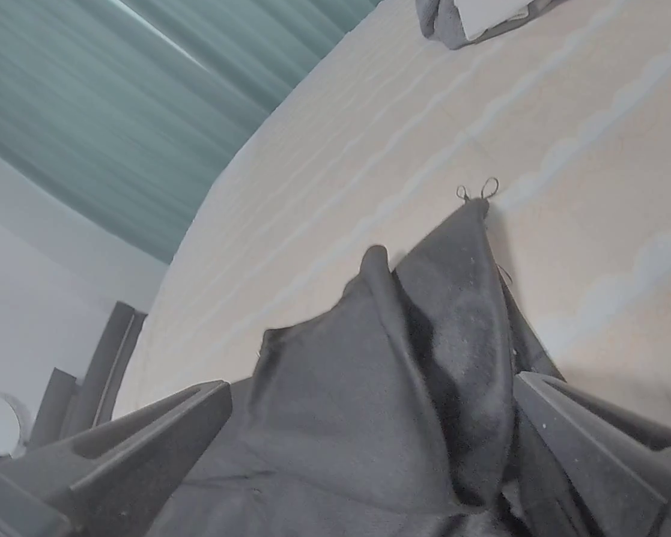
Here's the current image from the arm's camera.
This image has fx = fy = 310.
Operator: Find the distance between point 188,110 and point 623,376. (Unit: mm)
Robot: approximately 1962 millimeters
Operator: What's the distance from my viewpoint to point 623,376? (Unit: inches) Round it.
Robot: approximately 3 inches
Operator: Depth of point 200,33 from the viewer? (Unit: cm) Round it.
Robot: approximately 121 centimeters
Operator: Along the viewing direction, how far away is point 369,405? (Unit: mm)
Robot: approximately 144 millimeters
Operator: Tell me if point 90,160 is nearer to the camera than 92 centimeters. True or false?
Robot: false
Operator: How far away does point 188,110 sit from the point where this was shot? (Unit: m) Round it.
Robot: approximately 1.54 meters
